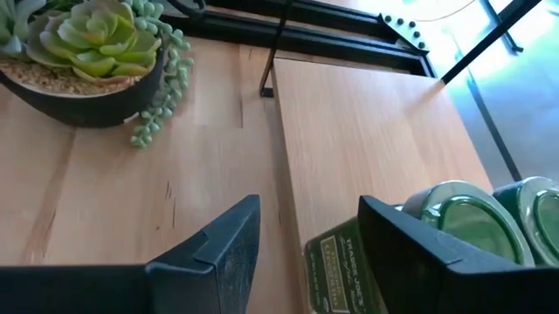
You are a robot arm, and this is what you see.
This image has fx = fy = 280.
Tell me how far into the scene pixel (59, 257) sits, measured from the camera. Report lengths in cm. Around 17.8 cm.
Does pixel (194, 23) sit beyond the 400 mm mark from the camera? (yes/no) No.
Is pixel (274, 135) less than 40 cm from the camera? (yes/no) Yes.
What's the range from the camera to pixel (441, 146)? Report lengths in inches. Estimated at 10.3 in.
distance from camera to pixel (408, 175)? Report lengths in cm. It's roughly 23.4 cm from the lens.
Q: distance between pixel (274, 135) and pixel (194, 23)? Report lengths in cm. Around 14.0 cm, point to point.
